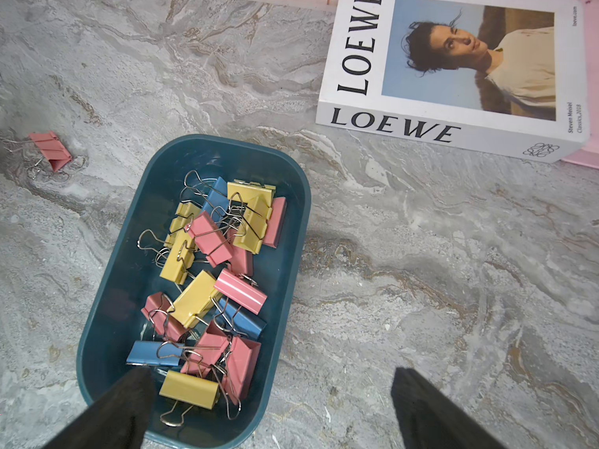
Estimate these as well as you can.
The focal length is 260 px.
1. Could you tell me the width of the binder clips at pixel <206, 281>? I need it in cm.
Just about 3.0 cm.
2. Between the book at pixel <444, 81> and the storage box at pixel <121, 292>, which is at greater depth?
The book.
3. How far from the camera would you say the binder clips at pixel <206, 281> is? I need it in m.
That's 0.266 m.
